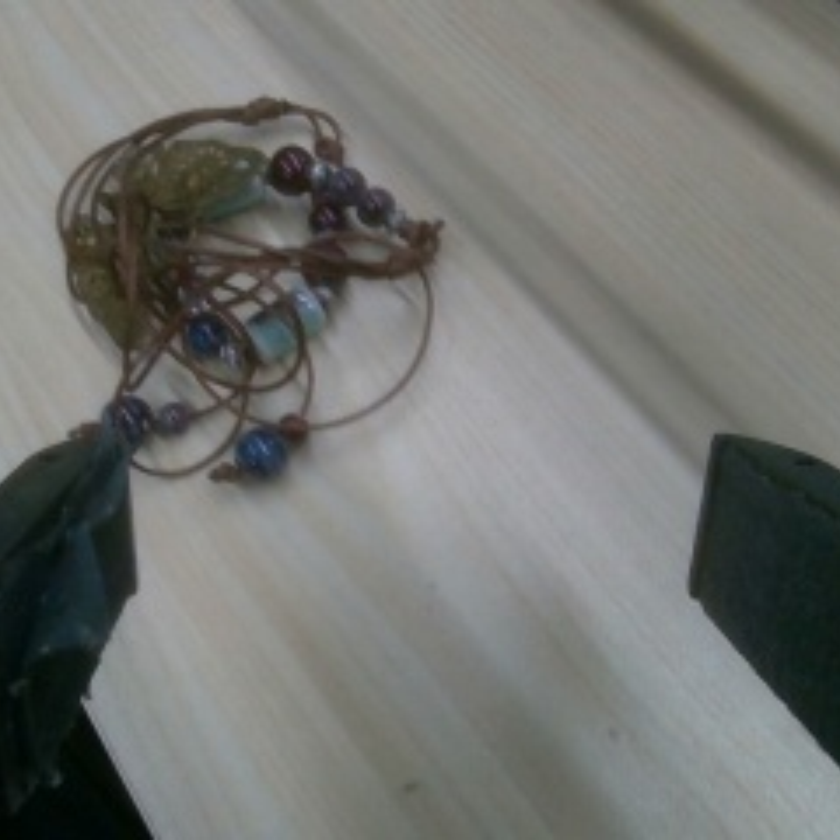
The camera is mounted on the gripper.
Before I do anything, I need to know how wide the jewellery is. (in inches) -> 2.8 inches.
What's the range from the camera to the jewellery, in inches? -> 5.6 inches.
